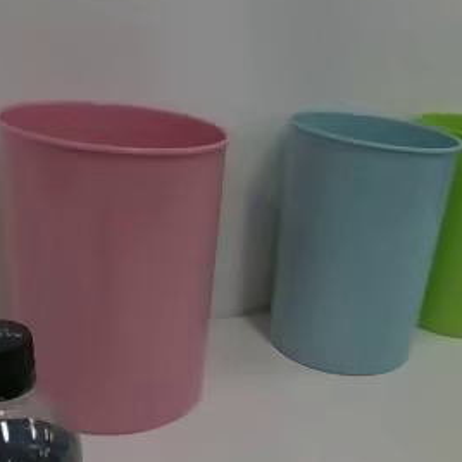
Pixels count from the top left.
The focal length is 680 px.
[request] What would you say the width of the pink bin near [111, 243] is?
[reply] 14.5 centimetres
